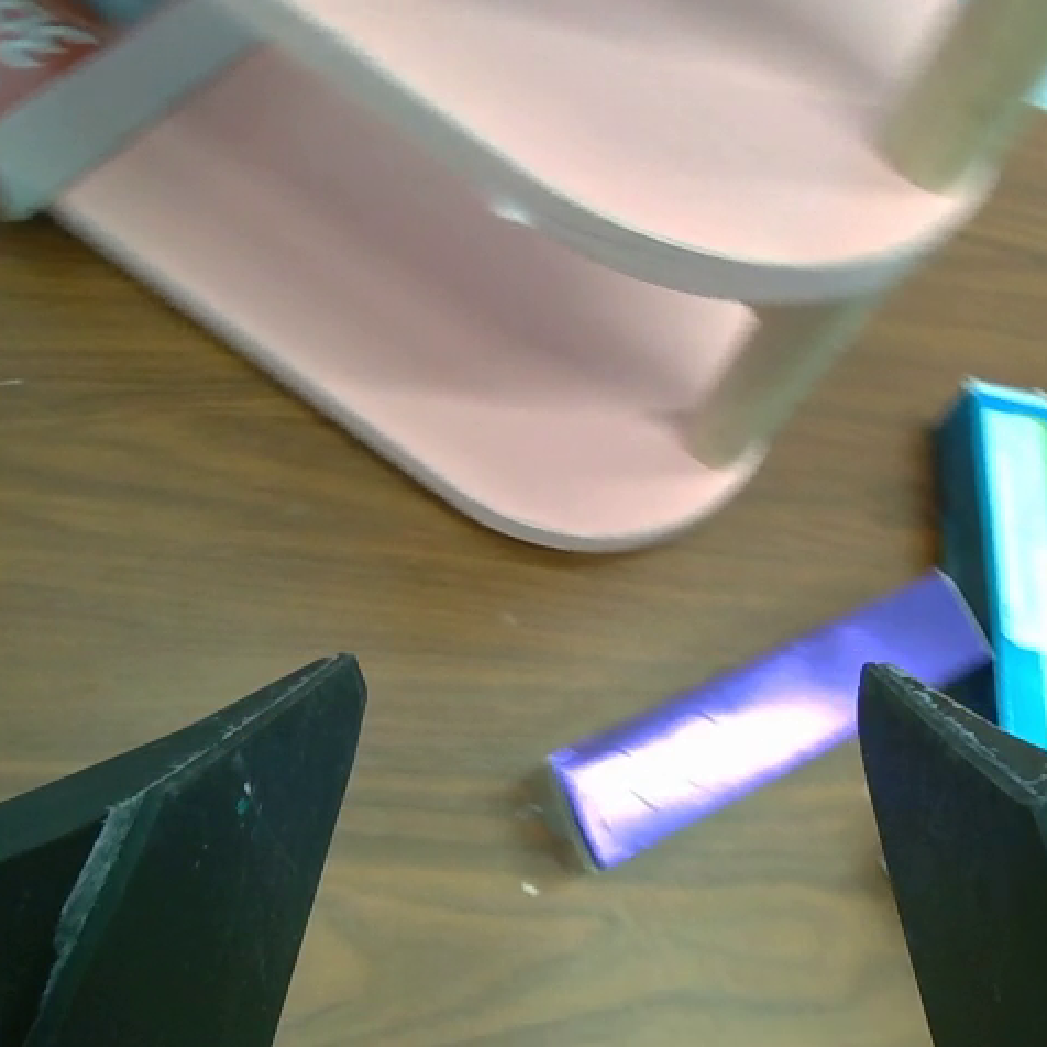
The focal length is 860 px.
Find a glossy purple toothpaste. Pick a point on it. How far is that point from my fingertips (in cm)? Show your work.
Where the fingertips would meet: pixel (606, 677), depth ≈ 14.8 cm
Glossy purple toothpaste: pixel (652, 775), depth ≈ 29.3 cm
Forward = object depth - fingertip depth = 29.3 - 14.8 = 14.5 cm
Right of the fingertips ≈ 0.7 cm
Down from the fingertips ≈ 5.8 cm
Distance = sqrt(forward^2 + right^2 + down^2) = sqrt(14.5^2 + 0.7^2 + 5.8^2) = 15.6 cm
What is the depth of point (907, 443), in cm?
44.7
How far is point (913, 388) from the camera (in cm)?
46.3
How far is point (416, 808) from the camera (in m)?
0.313
